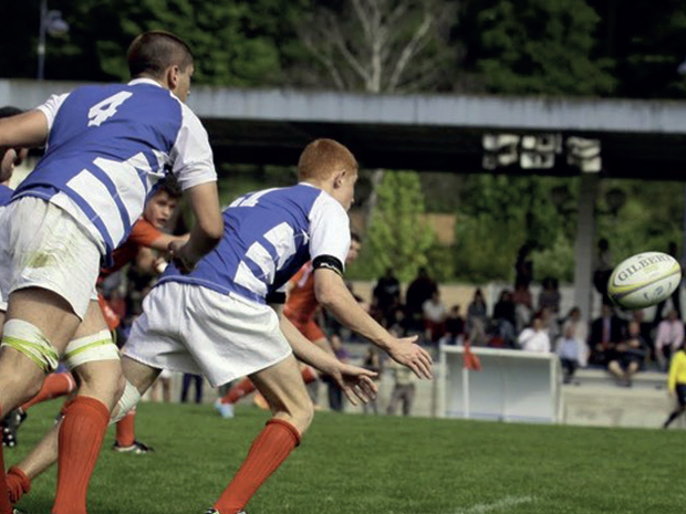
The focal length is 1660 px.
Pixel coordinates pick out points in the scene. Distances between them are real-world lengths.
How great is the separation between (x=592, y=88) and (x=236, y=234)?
57.1 metres

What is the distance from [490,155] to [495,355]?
5417 mm

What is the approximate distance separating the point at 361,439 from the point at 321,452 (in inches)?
66.0

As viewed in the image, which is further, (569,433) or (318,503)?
(569,433)

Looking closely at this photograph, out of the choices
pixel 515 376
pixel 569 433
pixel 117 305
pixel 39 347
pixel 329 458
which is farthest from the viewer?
pixel 117 305

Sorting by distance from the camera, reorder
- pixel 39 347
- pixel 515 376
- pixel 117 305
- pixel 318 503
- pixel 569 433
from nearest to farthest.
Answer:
pixel 39 347, pixel 318 503, pixel 569 433, pixel 515 376, pixel 117 305

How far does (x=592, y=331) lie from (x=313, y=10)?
40.4m

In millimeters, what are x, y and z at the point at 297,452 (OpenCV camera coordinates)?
(-364, 1554, 13141)

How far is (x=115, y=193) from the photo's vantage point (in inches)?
257

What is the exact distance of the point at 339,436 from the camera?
15328 mm

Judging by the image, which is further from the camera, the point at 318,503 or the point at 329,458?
the point at 329,458

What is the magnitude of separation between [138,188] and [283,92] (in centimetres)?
2174

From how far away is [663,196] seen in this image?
2471 inches

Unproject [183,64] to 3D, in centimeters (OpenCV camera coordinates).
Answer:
(-66, -79, 681)

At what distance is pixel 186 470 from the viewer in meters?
11.2

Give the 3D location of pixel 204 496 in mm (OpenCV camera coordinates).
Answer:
(-801, 1386, 9555)

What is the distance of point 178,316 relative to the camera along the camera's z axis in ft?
23.9

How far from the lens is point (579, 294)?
3092 cm

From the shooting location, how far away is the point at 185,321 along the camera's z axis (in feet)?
23.9

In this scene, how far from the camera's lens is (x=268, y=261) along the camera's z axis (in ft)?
24.3

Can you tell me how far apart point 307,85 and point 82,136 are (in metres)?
56.9

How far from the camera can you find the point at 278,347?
7285mm

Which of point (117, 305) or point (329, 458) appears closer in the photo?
point (329, 458)
